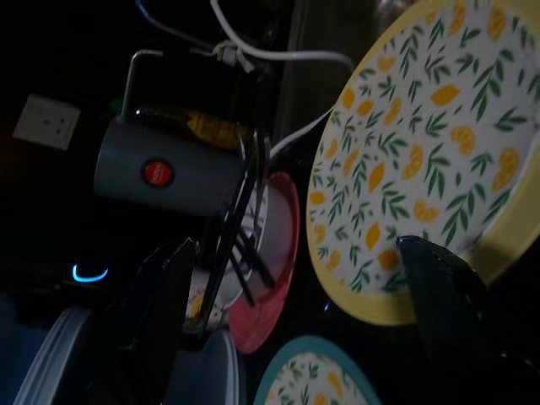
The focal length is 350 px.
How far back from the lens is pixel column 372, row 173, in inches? 9.9 inches.
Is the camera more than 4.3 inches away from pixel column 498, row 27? Yes.
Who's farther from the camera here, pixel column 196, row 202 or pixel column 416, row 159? Pixel column 196, row 202.
